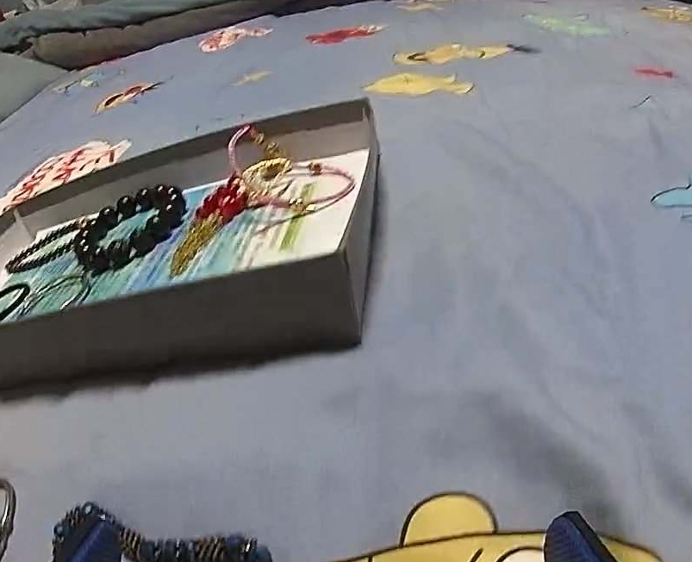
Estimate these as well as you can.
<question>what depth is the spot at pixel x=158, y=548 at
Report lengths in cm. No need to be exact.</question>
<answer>~13 cm.</answer>
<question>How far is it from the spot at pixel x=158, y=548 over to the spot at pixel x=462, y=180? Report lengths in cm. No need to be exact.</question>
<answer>~23 cm.</answer>
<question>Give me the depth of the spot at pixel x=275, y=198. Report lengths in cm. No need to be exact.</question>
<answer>~30 cm.</answer>
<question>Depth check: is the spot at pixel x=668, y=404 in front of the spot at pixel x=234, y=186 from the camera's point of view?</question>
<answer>Yes.</answer>
